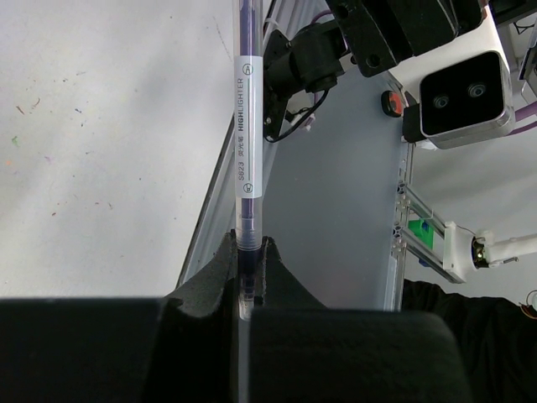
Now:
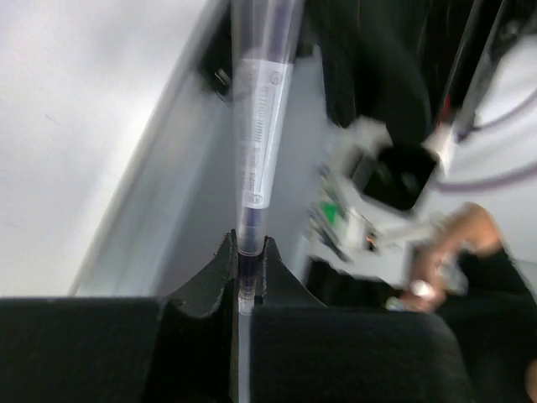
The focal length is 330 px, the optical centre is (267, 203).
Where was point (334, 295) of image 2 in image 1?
[449, 321]
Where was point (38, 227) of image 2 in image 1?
[141, 255]
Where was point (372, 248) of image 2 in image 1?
[485, 264]
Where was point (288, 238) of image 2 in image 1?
[373, 259]
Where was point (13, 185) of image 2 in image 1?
[123, 226]
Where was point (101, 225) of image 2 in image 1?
[187, 252]
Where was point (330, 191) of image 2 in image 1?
[416, 209]
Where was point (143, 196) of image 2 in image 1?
[217, 227]
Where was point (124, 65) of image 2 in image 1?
[190, 130]
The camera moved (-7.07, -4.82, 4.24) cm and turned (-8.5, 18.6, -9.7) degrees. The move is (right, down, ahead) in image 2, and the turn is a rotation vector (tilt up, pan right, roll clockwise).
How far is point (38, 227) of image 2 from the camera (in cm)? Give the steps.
In image 1: (141, 255)
Lens distortion: small
With the camera's turn undone = (141, 255) rotated by (8.5, -18.6, 9.7) degrees = (-7, 174)
Disparity in y = 174 - 227 = -53 px
Pixels from centre = 174 - 203 = -29 px
Depth = (focal length * move down - pixels from centre * move ahead) / disparity = (330 * (-4.82) - (-29) * 4.24) / (-53) = (-1590.6 - (-122.96)) / (-53) = -1467.64 / (-53) = 27.7 cm
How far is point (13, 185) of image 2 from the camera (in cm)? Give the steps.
In image 1: (123, 226)
Lens distortion: small
With the camera's turn undone = (123, 226) rotated by (8.5, -18.6, 9.7) degrees = (-31, 135)
Disparity in y = 135 - 185 = -50 px
Pixels from centre = 135 - 203 = -68 px
Depth = (focal length * move down - pixels from centre * move ahead) / disparity = (330 * (-4.82) - (-68) * 4.24) / (-50) = (-1590.6 - (-288.32)) / (-50) = -1302.28 / (-50) = 26.0 cm
